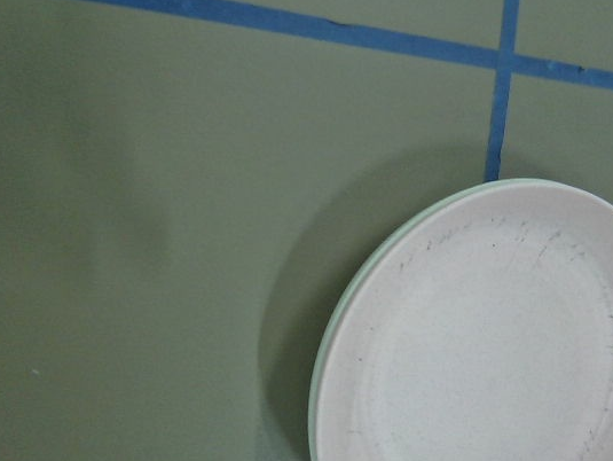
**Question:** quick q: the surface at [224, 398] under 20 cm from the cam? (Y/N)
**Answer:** N

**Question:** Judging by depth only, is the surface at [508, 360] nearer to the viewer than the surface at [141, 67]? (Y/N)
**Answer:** N

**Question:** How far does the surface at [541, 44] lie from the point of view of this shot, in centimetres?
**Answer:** 29.2 cm

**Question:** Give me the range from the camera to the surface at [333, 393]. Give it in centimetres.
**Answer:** 25.5 cm

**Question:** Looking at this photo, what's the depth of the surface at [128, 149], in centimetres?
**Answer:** 23.2 cm

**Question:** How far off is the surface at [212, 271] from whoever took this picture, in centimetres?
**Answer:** 25.2 cm

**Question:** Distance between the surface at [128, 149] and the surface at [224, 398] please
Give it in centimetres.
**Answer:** 12.7 cm

